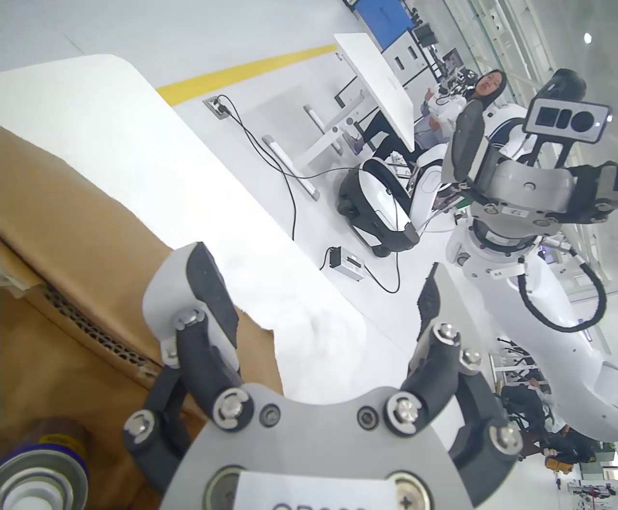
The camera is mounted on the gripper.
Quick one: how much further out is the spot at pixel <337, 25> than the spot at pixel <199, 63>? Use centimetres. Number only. 242
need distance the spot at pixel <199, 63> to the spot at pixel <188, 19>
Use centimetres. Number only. 39
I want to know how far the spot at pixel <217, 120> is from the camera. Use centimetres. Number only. 116
